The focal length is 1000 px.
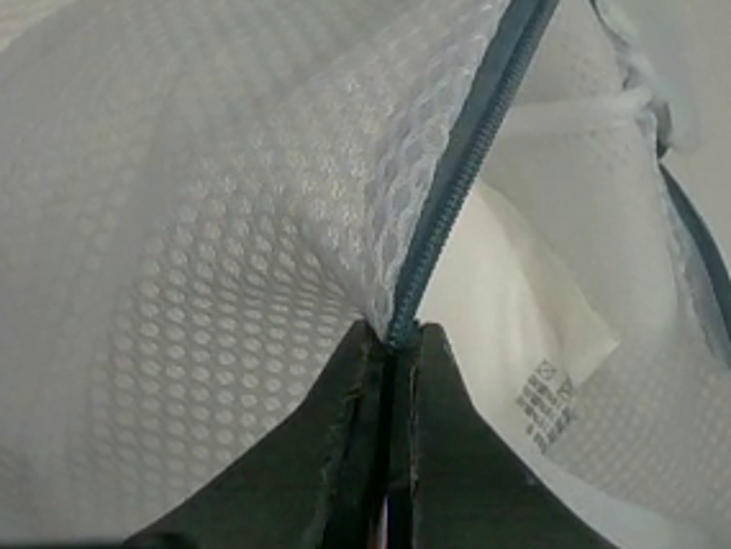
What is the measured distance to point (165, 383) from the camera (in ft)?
0.577

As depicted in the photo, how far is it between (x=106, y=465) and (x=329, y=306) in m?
0.063

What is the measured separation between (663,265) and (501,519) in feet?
0.727

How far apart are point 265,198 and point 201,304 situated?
0.024 meters

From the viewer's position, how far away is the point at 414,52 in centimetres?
15.5

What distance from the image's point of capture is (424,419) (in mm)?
105

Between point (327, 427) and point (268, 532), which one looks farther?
point (327, 427)

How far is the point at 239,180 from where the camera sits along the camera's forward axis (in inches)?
6.16

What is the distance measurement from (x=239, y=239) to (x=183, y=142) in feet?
0.086

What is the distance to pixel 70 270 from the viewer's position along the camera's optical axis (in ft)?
0.620

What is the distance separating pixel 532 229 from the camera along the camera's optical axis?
0.301 meters

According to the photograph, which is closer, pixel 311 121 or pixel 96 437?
pixel 311 121

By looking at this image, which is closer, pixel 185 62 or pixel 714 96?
pixel 185 62

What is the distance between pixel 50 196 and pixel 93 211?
1.5 cm

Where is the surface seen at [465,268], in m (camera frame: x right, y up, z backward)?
(0.029, 0.002, -0.293)

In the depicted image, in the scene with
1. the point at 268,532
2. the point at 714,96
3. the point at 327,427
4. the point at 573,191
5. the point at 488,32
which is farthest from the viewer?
the point at 714,96

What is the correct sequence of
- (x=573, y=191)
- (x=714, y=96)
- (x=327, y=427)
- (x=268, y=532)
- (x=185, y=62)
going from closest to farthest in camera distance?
(x=268, y=532)
(x=327, y=427)
(x=185, y=62)
(x=573, y=191)
(x=714, y=96)

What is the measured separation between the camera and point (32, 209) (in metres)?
0.199

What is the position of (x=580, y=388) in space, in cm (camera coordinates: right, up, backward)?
(6.5, -3.4, -30.0)

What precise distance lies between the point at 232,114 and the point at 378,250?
0.043 m

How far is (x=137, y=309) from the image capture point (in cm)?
17.4

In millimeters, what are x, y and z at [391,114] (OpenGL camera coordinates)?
(4, 24, -149)

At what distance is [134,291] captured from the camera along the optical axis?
174 mm
